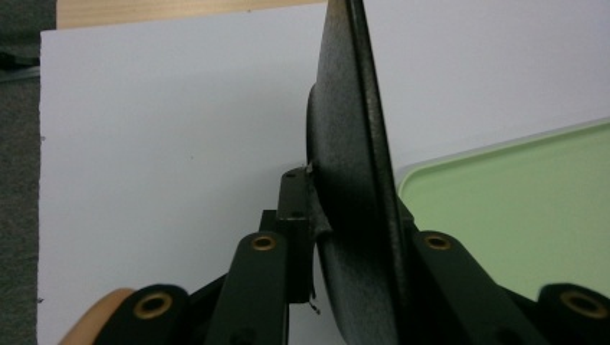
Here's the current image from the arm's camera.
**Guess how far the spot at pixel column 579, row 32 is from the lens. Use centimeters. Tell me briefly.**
Roughly 38.8 cm.

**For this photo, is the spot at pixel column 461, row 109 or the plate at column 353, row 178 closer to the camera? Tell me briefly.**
The plate at column 353, row 178 is nearer.

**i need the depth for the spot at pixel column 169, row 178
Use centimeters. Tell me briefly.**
It's about 23.8 cm away.

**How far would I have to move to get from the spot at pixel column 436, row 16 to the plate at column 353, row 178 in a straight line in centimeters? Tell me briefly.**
Estimated: 37.8 cm.

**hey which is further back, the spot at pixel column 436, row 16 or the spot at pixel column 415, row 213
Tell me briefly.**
The spot at pixel column 436, row 16, by depth.

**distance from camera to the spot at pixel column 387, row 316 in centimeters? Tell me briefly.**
Around 6.1 cm.

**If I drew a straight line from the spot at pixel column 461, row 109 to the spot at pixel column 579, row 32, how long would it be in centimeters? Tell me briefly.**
23.7 cm or so.

